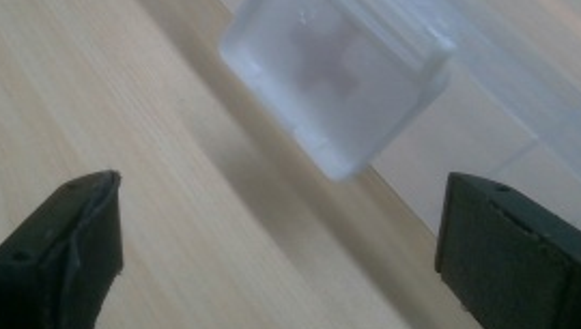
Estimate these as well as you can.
The surface at (x=201, y=218) lies at a distance from the surface at (x=506, y=293) of about 0.13 m.
As the crow flies, the surface at (x=289, y=37) to the surface at (x=569, y=26) is 0.17 m.
The distance between the lens and the surface at (x=289, y=37) is 0.16 m.
Of the surface at (x=506, y=293) and the surface at (x=125, y=226), the more remote from the camera is the surface at (x=125, y=226).
The distance from the camera to the surface at (x=560, y=65) is 0.24 m.
